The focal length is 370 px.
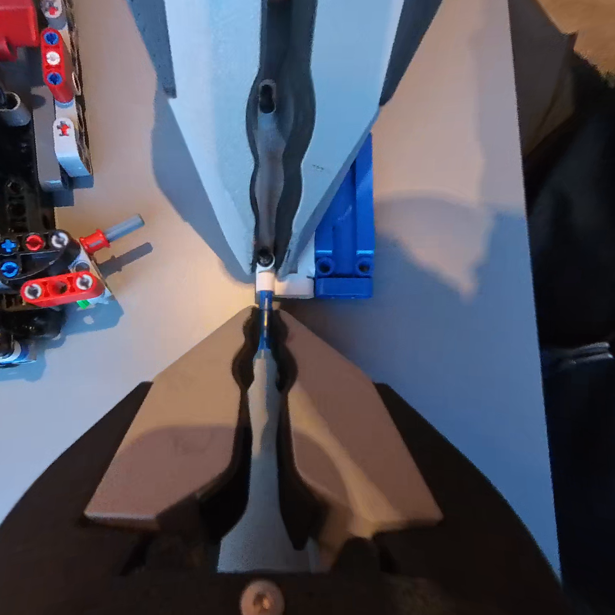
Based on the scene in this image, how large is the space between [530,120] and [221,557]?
313mm

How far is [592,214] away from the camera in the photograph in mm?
203

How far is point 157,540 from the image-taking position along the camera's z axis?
0.179ft

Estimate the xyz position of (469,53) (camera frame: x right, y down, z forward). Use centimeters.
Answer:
(7.5, -12.0, 20.5)

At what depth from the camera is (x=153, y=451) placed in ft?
0.231

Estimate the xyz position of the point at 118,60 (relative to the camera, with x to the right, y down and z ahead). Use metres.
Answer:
(-0.083, -0.105, 0.163)

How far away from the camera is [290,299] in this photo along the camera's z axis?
159mm

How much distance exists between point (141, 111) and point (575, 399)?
0.237 meters

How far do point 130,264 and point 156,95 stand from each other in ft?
0.250

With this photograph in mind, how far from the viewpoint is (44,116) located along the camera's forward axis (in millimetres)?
139

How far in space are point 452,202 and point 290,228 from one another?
0.302 feet

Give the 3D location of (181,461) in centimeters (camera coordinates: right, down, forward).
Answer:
(-2.6, 3.2, 6.9)

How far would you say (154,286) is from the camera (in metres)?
0.147

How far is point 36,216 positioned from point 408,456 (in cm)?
14.5

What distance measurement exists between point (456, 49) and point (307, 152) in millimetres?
132

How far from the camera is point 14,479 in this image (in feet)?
0.389

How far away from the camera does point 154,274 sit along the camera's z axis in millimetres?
148

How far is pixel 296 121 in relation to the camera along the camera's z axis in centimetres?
12.8
